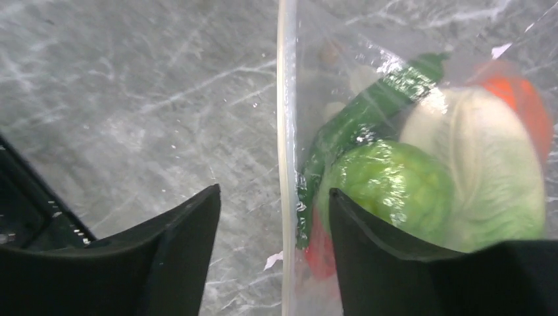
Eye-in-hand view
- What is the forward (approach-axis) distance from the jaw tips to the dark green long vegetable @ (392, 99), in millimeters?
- 64 mm
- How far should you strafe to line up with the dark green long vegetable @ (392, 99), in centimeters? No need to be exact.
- right: 7 cm
